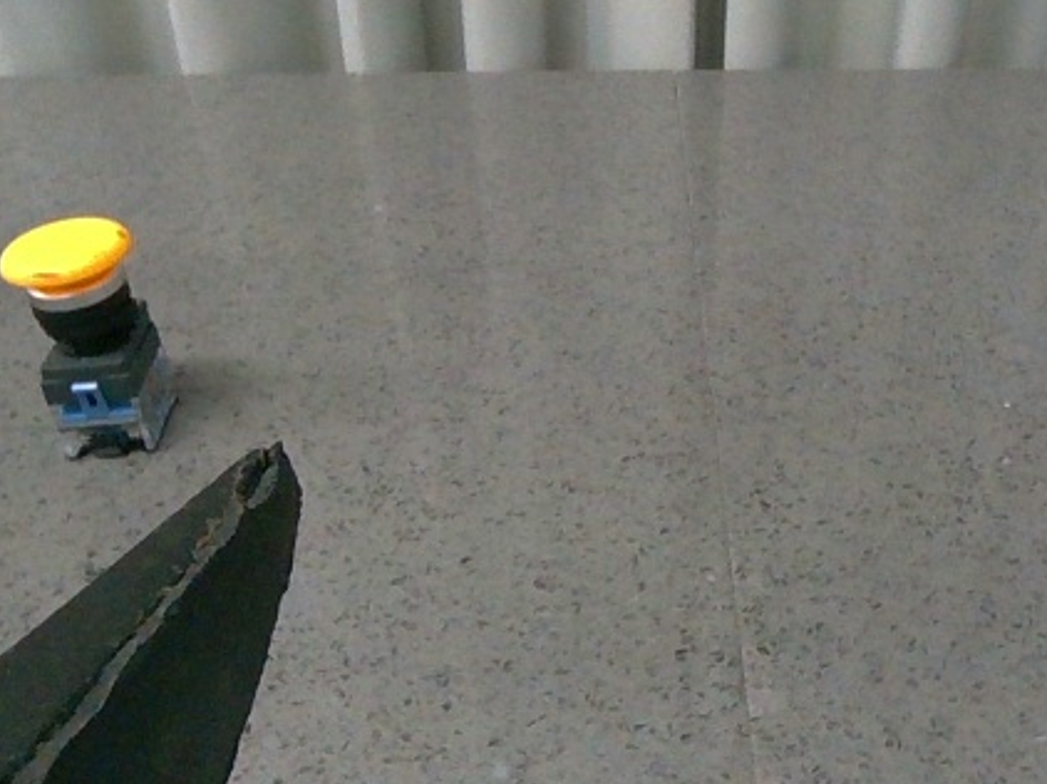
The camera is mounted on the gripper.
**Would the yellow button go between two walls 3 in apart?**
Yes

**Depth reading at the yellow button? I need it in inches. Digits only.**
12

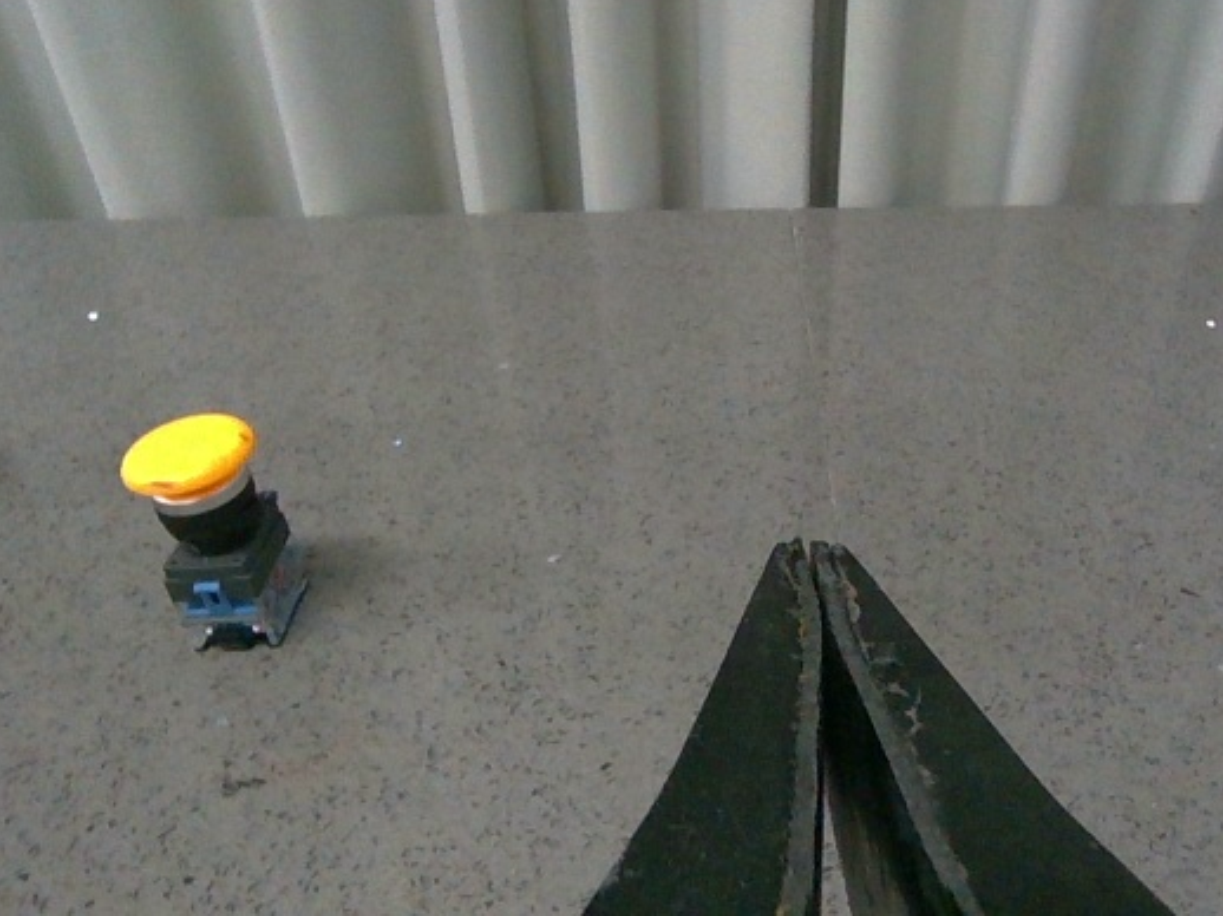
**Depth reading at the yellow button? I need it in inches. Digits only.**
11

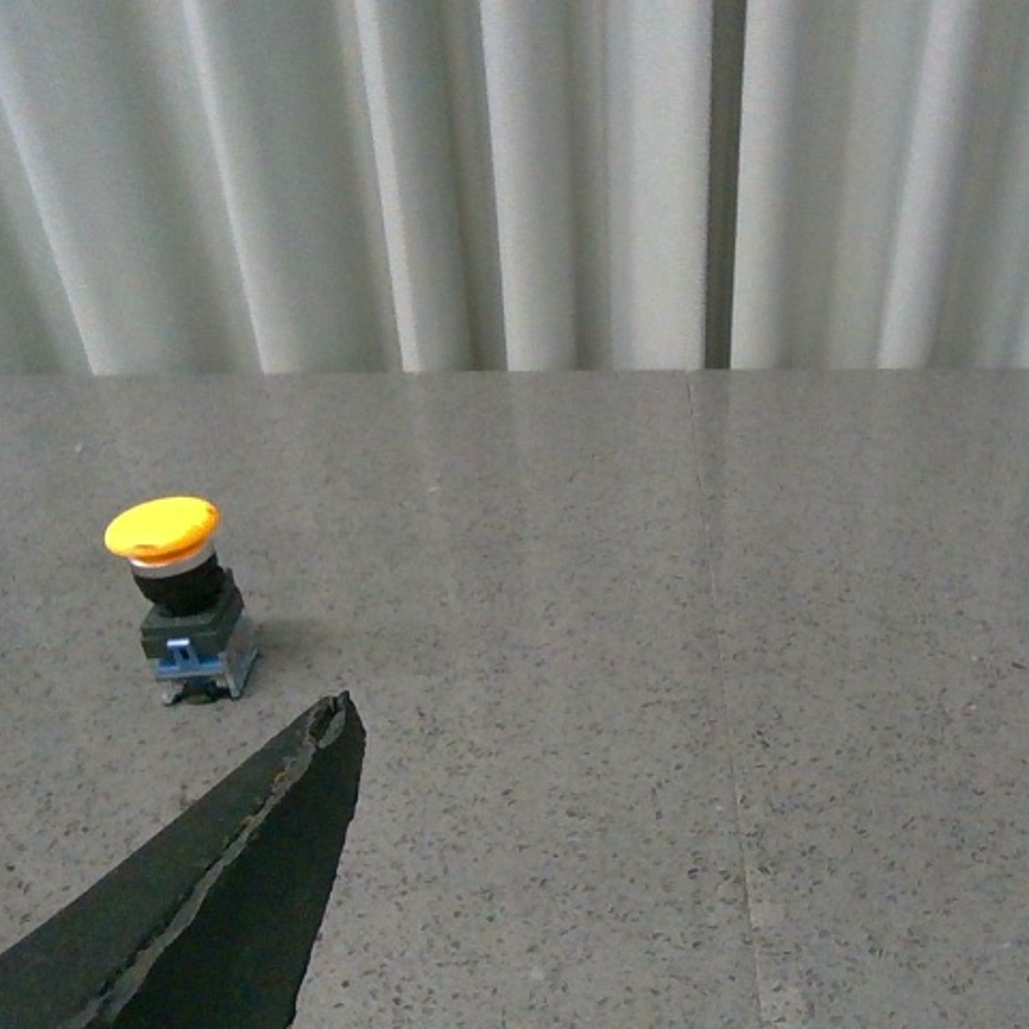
**Depth reading at the yellow button? I need it in inches. Digits only.**
12

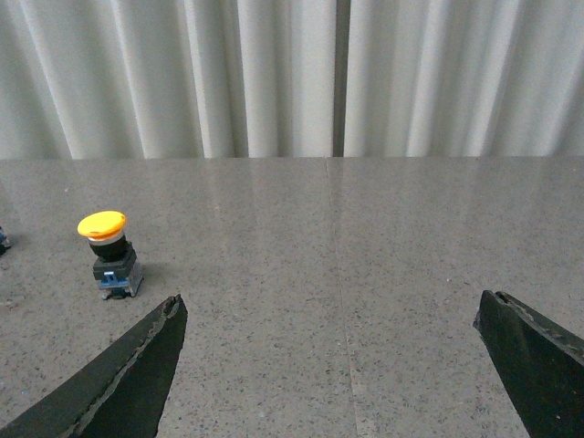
**Depth reading at the yellow button? I need it in inches. Digits only.**
12

